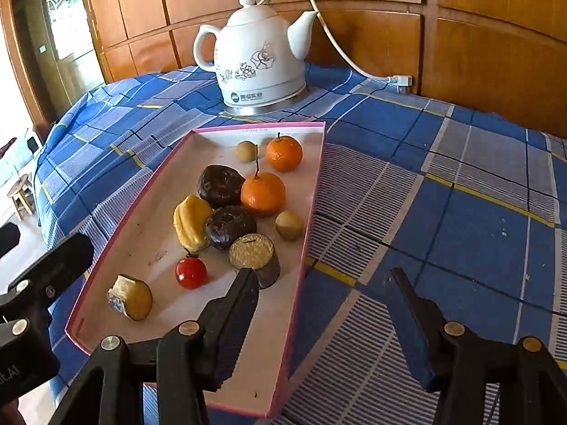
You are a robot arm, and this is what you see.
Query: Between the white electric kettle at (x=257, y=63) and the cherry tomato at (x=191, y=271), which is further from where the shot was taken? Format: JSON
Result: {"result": "white electric kettle"}
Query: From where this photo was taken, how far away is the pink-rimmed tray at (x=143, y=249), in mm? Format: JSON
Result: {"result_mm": 234}
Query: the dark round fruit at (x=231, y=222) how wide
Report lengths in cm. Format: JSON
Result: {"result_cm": 4.1}
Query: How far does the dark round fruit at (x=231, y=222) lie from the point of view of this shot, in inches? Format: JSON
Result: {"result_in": 8.6}
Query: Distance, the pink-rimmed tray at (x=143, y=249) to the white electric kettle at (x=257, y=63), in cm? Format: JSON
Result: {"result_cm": 29.4}
